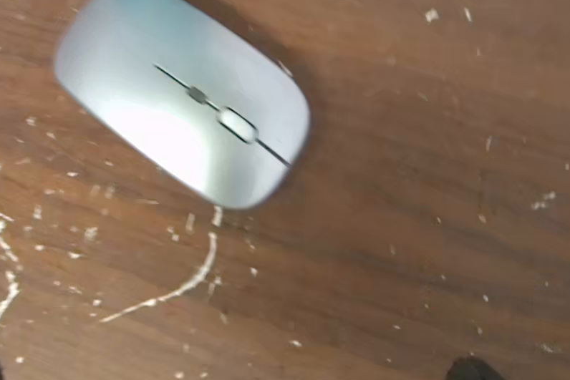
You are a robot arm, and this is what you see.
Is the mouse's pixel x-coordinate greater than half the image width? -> no
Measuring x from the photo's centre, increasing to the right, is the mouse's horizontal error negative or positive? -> negative
